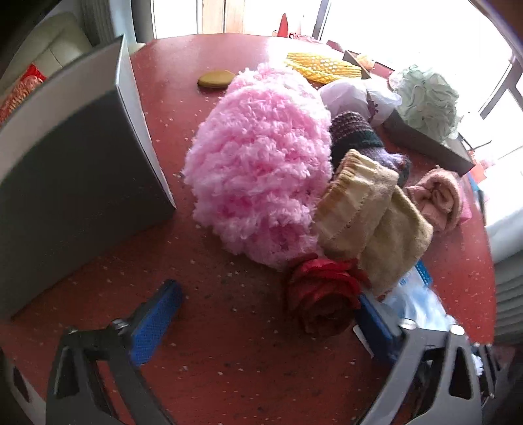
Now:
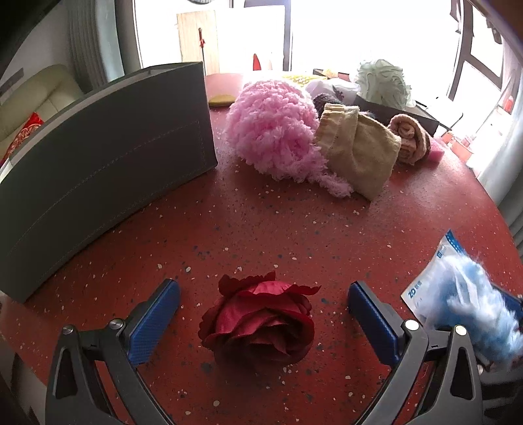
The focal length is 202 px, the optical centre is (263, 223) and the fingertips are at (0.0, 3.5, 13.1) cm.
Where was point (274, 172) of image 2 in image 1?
[244, 257]
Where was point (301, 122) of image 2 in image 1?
[294, 202]
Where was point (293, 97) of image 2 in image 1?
[296, 147]
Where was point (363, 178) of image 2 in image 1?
[362, 291]
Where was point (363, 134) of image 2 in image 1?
[387, 227]
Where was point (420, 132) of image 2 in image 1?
[457, 204]
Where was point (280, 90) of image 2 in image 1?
[276, 127]
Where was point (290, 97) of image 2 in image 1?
[290, 147]
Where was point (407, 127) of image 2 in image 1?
[446, 195]
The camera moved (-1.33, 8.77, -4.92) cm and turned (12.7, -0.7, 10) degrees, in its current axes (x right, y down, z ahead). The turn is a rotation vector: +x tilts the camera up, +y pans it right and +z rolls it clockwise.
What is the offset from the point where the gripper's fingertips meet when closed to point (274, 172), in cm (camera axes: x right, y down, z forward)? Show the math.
In image 1: (244, 257)
Lens distortion: small
Without the rotation = (244, 257) rotated by (-12.7, 0.7, -10) degrees = (256, 308)
Disparity in y = 308 - 172 = 136 px
Pixels from centre = 308 - 223 = 85 px
Depth = (focal length * move down - pixels from centre * move ahead) / disparity = (202 * 8.77 - 85 * (-4.92)) / 136 = (1771.54 - (-418.2)) / 136 = 2189.74 / 136 = 16.1 cm
Right of the camera = (x - centre x) * depth / focal length = (274 - 263) * 16.1 / 202 = 0.9 cm
Down from the camera = (y - centre y) * depth / focal length = (172 - 223) * 16.1 / 202 = -4.1 cm
Offset = (right, down, depth) - fingertips = (0.9, -4.1, 16.1) - (0.0, 3.5, 13.1) = (0.9, -7.6, 3.0) cm
Between the fingers? no
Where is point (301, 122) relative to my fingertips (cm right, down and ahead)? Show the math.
In image 1: (294, 202)
Lens distortion: too large to triangulate
Estimated depth ≈ 13.9 cm
Right of the camera ≈ 2.9 cm
Down from the camera ≈ -7.8 cm
Offset = (right, down, depth) - fingertips = (2.9, -7.8, 13.9) - (0.0, 3.5, 13.1) = (2.9, -11.3, 0.8) cm
Between the fingers? no
